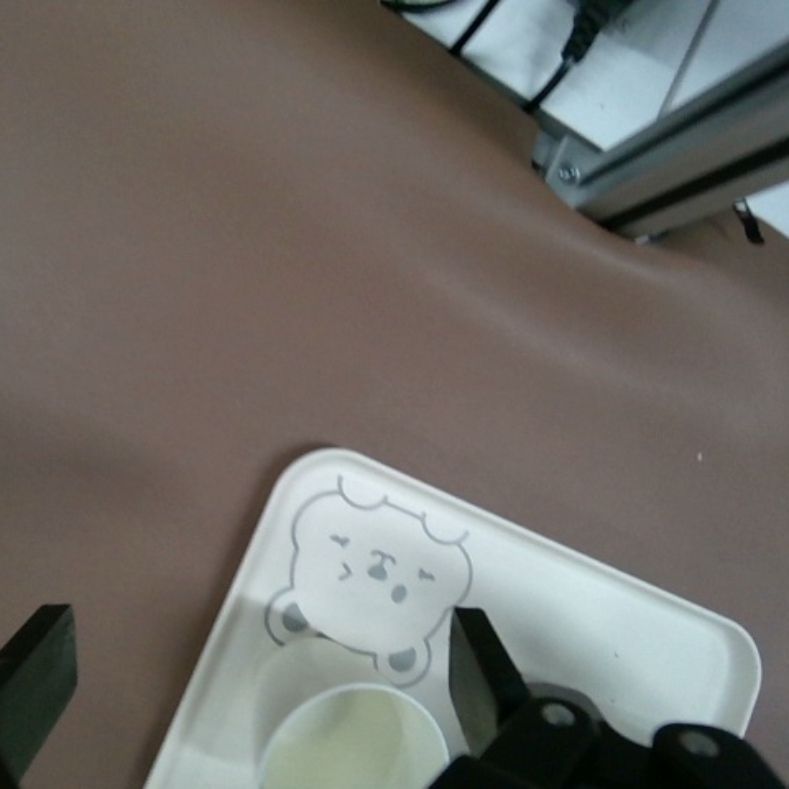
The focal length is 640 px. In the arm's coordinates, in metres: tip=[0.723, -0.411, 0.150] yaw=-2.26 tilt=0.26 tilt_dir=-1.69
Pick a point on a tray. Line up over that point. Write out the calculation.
Tray: pixel (360, 558)
Going straight down, the gripper lands at: (216, 544)
Offset right in the image: about 0.073 m
Offset up in the image: about -0.010 m
Image right, in the arm's axes = (cos(yaw), sin(yaw)) = (cos(-2.26), sin(-2.26)) = (-0.636, -0.772)
Image up, in the arm's axes = (-sin(yaw), cos(yaw)) = (0.772, -0.636)
Move = offset right * image right + offset up * image up = 0.073 * (-0.636, -0.772) + (-0.010) * (0.772, -0.636) = (-0.054, -0.050) m
Target = tip + move = (0.723, -0.411) + (-0.054, -0.050) = (0.669, -0.461) m
Distance to move = sqrt((-0.054)^2 + (-0.050)^2) = 0.074 m
Lined up before the move (within 0.02 m)? 0.074 >= 0.02, so no
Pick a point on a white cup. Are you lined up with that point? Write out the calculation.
White cup: pixel (336, 727)
Going straight down, the gripper lands at: (216, 544)
Offset right in the image: about 0.058 m
Offset up in the image: about -0.094 m
Image right, in the arm's axes = (cos(yaw), sin(yaw)) = (cos(-2.26), sin(-2.26)) = (-0.636, -0.772)
Image up, in the arm's axes = (-sin(yaw), cos(yaw)) = (0.772, -0.636)
Move = offset right * image right + offset up * image up = 0.058 * (-0.636, -0.772) + (-0.094) * (0.772, -0.636) = (-0.109, 0.015) m
Target = tip + move = (0.723, -0.411) + (-0.109, 0.015) = (0.614, -0.396) m
Distance to move = sqrt((-0.109)^2 + 0.015^2) = 0.110 m
Lined up (within 0.02 m)? 0.110 >= 0.02, so no
